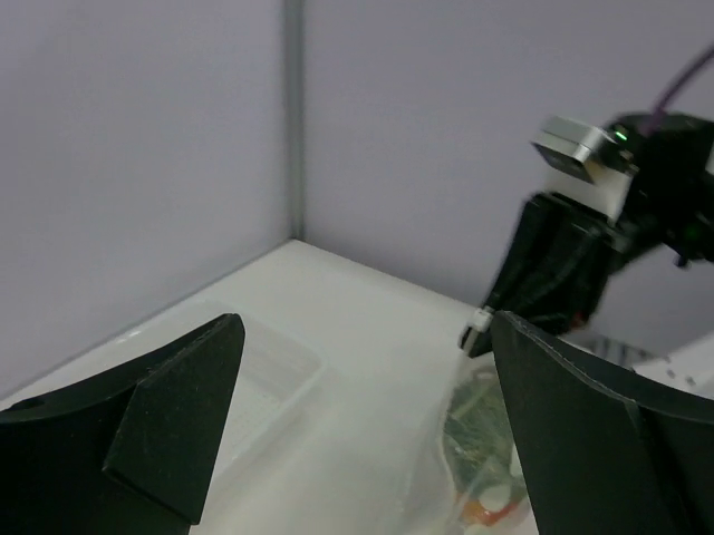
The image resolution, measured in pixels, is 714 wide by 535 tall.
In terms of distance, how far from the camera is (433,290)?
95.1cm

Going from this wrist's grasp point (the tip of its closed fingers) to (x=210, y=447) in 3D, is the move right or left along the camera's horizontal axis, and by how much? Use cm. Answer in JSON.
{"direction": "left", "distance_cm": 4.3}

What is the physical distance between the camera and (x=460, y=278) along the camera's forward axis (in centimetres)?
90.2

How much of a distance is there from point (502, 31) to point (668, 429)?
2.451ft

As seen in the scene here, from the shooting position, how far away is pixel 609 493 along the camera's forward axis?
0.078 metres

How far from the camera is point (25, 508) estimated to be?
6.1 centimetres

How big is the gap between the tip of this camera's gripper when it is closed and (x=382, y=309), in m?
0.686

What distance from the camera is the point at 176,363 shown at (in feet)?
0.329

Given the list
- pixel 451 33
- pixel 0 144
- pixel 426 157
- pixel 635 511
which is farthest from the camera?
pixel 426 157

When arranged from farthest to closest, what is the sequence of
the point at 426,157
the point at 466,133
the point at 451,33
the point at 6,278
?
the point at 426,157
the point at 466,133
the point at 451,33
the point at 6,278

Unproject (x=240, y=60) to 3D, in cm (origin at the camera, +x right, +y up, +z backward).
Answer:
(-23.0, 39.1, -81.4)

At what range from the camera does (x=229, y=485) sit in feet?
1.724

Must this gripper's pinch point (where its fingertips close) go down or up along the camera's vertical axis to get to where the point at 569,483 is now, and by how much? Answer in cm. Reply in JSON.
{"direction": "down", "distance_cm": 2.7}

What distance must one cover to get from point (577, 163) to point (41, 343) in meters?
0.764

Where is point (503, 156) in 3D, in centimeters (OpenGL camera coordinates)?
(24.5, 19.4, -75.3)

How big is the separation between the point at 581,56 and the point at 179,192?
70.1 cm

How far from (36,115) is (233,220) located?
413mm

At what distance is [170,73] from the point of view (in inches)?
27.81

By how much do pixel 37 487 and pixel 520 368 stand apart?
11.0 centimetres

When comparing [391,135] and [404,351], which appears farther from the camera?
[391,135]

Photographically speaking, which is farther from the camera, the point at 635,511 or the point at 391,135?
the point at 391,135

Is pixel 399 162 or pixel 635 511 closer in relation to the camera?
pixel 635 511

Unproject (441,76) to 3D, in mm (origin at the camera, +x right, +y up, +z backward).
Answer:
(136, 332, -749)

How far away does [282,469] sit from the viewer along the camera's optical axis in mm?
547

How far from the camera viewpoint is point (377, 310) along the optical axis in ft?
2.715

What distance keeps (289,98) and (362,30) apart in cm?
21.7

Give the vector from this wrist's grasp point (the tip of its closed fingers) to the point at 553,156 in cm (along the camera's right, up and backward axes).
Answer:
(12.5, 9.3, -13.5)
